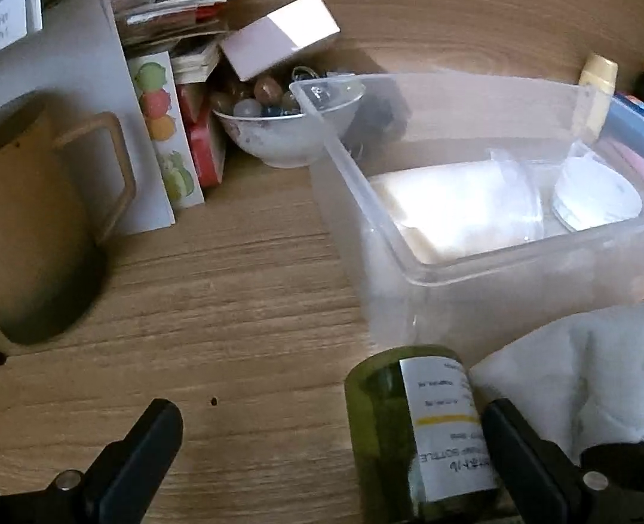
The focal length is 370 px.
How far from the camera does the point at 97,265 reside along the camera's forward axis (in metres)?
0.18

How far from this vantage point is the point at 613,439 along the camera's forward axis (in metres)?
0.08

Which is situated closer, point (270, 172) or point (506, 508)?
point (506, 508)

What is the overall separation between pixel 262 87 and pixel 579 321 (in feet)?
0.69

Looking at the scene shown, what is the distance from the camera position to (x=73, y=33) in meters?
0.12

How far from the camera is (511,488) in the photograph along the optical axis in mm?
73

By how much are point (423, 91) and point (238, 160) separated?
0.15 m

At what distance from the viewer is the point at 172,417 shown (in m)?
0.10

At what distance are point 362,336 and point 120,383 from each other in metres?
0.11

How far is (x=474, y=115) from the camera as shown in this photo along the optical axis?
23.0 cm

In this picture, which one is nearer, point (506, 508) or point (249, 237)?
point (506, 508)

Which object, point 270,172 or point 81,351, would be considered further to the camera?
point 270,172

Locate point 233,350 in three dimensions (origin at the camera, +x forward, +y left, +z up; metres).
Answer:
(0.155, 0.039, -0.038)

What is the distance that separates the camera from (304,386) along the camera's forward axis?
141 mm

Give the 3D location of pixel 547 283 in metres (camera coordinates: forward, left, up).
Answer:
(0.101, -0.071, -0.005)

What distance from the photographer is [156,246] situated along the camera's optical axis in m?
0.21

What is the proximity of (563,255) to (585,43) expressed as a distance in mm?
369

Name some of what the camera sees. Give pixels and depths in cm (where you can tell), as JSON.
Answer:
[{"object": "pale box", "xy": [284, 34], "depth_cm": 20.2}, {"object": "brown lidded mug", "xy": [14, 229]}, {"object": "dark green bottle", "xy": [408, 438], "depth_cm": 8.6}, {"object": "bin", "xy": [366, 234]}]
